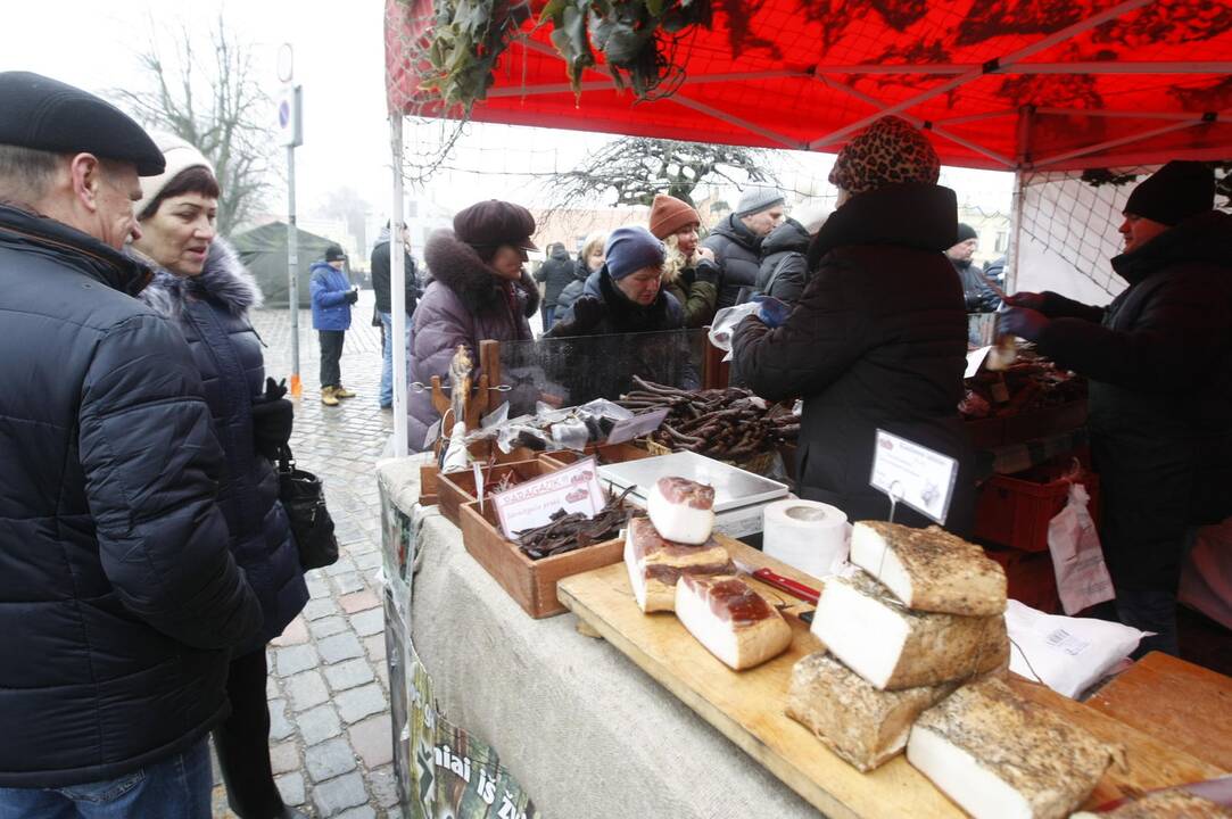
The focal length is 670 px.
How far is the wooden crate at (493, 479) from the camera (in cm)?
207.2
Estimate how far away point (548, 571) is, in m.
1.529
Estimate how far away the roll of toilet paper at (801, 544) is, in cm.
160.8
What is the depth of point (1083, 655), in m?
1.308
